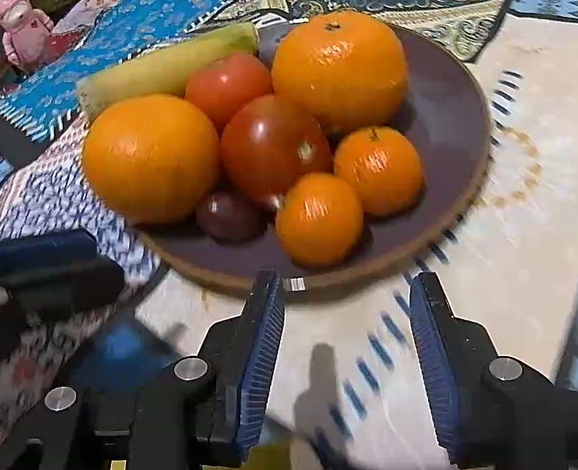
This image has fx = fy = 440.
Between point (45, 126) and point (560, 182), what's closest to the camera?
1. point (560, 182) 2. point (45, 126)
1

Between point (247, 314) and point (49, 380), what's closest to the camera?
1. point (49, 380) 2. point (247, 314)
2

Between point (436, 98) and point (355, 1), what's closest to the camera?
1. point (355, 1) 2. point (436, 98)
2

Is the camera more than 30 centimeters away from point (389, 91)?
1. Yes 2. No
2

